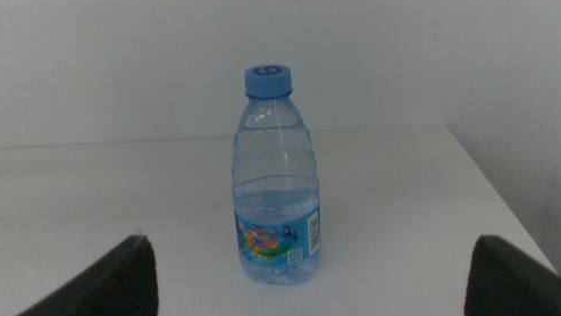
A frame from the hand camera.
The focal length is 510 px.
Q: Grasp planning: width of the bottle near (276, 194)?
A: The span of the bottle near (276, 194) from edge to edge is 2.4 in.
